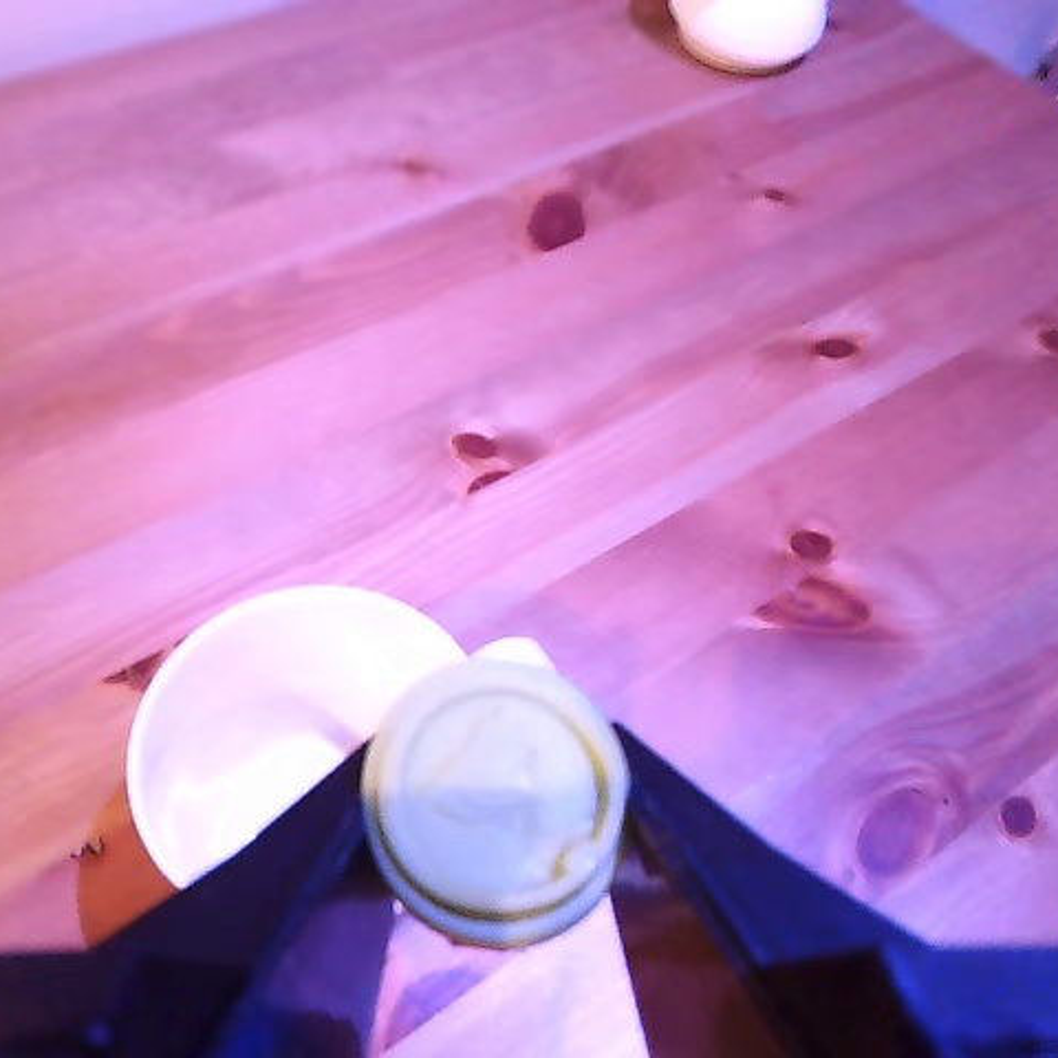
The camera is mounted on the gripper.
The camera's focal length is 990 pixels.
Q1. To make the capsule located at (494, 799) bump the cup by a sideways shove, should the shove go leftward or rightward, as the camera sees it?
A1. Leftward.

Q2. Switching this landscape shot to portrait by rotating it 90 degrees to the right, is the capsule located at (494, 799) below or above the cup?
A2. Below.

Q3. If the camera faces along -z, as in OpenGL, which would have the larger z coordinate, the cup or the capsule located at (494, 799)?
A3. The capsule.

